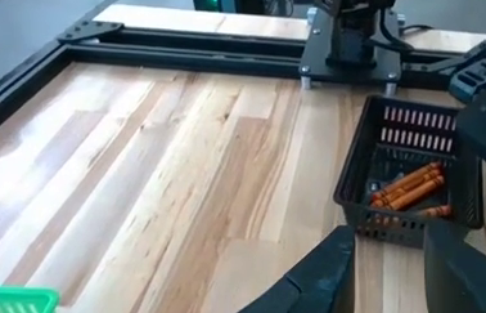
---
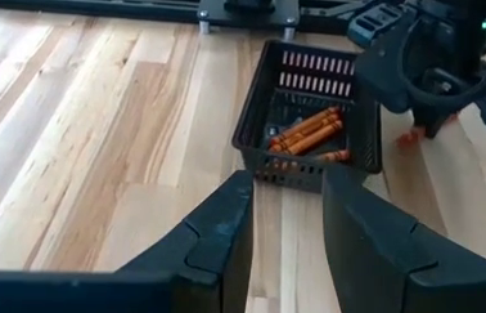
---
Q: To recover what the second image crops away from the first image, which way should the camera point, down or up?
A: Up.
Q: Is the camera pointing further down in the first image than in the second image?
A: No.
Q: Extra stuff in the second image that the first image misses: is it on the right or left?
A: Right.
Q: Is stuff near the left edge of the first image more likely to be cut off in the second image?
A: Yes.
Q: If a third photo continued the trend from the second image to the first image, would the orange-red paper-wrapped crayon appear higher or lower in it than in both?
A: Lower.
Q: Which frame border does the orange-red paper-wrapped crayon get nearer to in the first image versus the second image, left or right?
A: Right.
